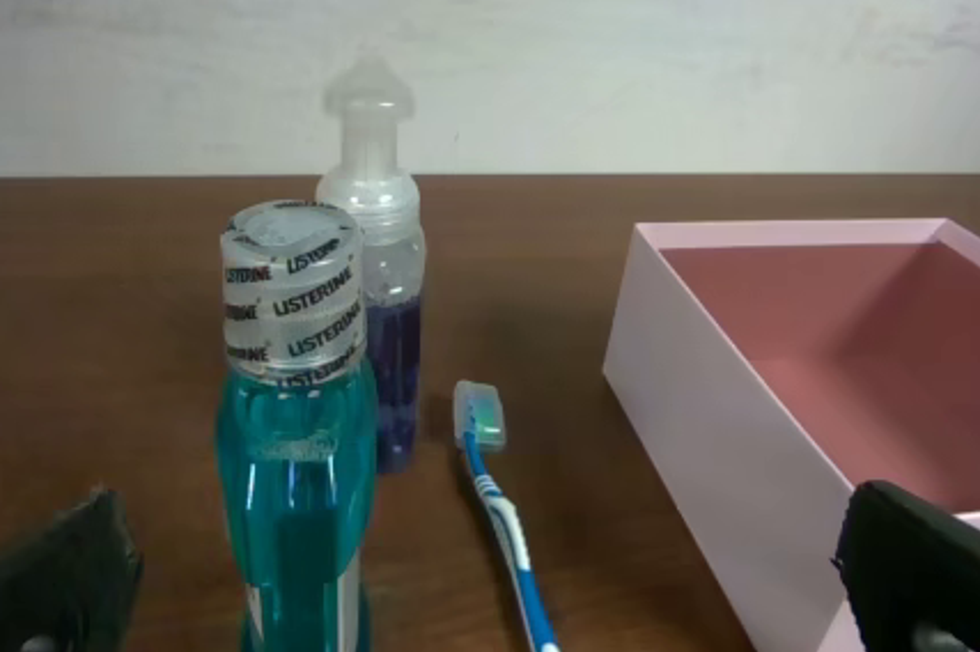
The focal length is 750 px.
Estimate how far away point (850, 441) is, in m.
0.386
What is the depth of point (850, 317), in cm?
43.2
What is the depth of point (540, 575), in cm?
29.9
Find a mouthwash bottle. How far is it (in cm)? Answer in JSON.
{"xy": [297, 414], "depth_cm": 16.6}
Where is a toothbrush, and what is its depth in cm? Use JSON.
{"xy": [476, 398], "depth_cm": 36.7}
